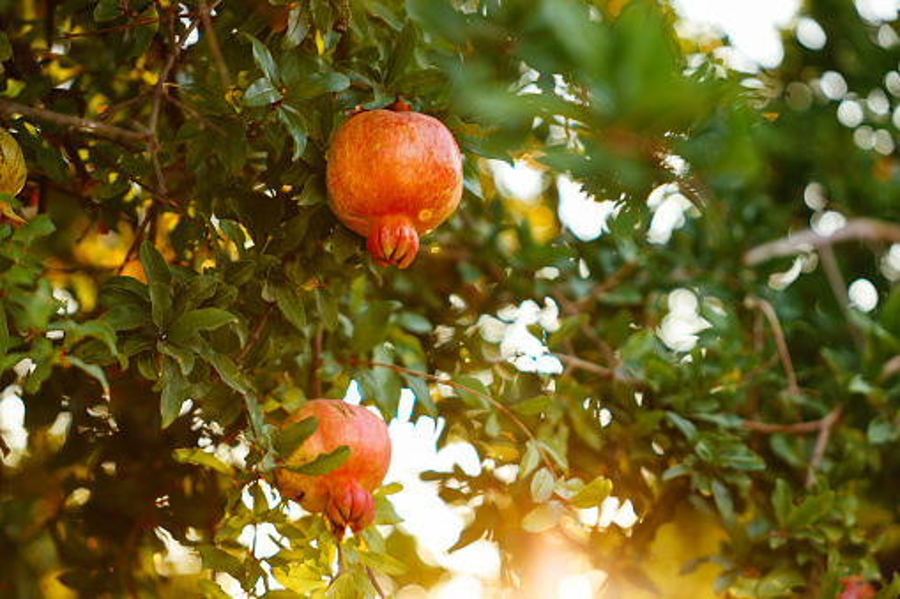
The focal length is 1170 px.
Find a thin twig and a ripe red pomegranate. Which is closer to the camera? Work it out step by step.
Thin twig: pixel (472, 393), depth ≈ 88.2 cm
Ripe red pomegranate: pixel (393, 179), depth ≈ 73.9 cm
Depths: 73.9 < 88.2
Closer: ripe red pomegranate
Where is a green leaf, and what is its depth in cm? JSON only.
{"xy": [198, 324], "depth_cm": 70.7}
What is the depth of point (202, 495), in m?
0.986
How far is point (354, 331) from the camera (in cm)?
92.7
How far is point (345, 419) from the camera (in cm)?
79.5
